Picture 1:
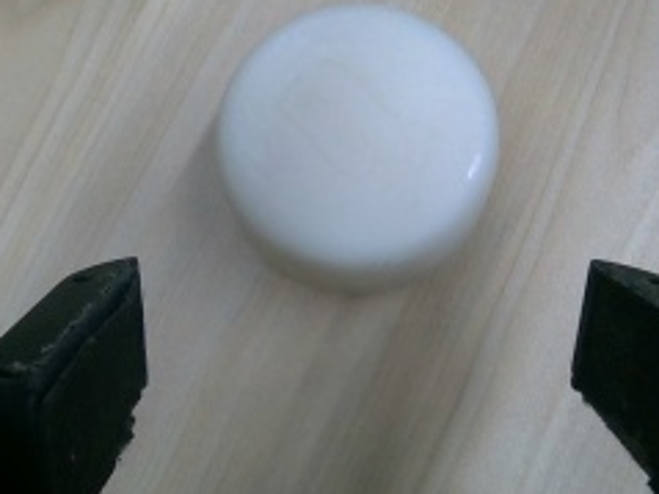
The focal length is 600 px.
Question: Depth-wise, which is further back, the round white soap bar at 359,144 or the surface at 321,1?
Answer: surface at 321,1

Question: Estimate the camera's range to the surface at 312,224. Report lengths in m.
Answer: 0.130

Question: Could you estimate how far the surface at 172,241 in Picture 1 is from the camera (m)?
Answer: 0.166

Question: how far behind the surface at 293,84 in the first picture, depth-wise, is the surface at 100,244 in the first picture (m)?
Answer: 0.031

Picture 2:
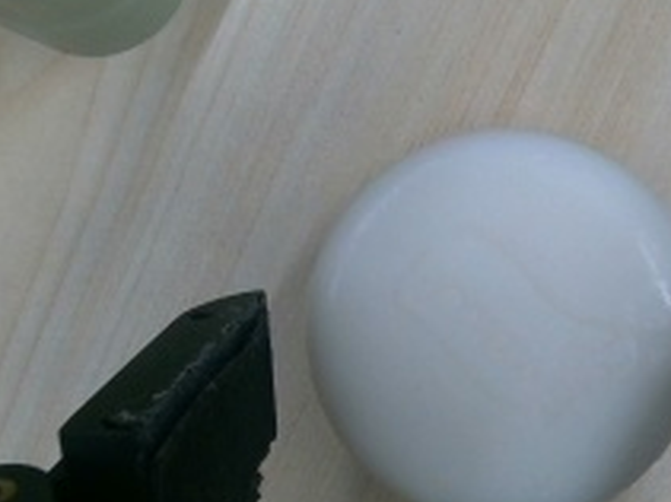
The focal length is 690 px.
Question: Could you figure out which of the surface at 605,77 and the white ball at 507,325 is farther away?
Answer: surface at 605,77

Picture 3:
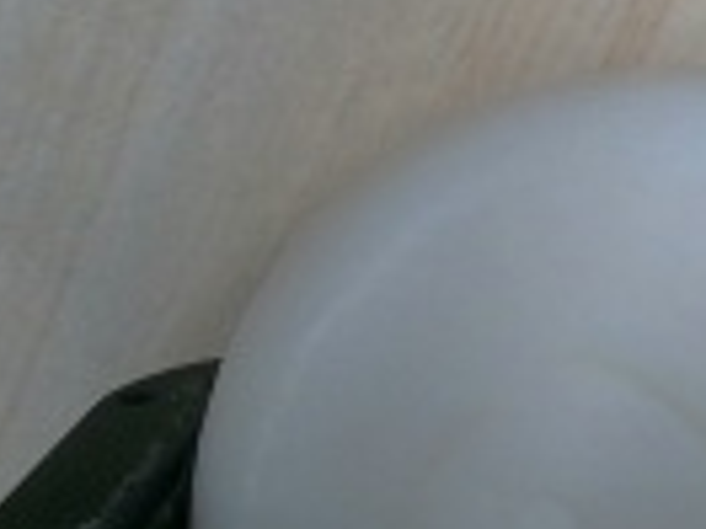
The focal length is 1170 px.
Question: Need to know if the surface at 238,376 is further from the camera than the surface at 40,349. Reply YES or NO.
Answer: NO.

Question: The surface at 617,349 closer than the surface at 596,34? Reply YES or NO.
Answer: YES.

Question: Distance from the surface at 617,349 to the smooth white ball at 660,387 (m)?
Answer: 0.003

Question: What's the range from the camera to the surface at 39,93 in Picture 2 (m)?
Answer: 0.162

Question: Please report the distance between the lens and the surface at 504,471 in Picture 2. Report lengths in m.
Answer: 0.102

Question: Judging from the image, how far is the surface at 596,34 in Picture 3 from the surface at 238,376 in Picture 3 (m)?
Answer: 0.049

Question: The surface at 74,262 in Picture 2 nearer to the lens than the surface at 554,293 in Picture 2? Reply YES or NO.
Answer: NO.

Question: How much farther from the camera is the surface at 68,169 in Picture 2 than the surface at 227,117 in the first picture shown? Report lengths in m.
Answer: 0.022

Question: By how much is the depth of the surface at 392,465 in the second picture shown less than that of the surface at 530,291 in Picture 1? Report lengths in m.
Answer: 0.052

